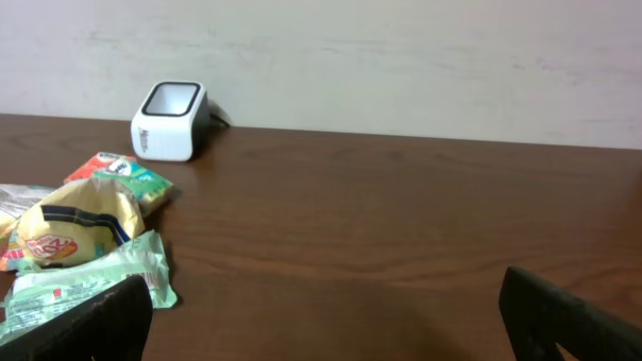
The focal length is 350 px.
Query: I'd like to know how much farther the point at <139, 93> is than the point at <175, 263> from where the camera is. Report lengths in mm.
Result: 270
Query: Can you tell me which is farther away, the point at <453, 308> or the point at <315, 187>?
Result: point at <315, 187>
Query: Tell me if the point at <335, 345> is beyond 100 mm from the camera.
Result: yes
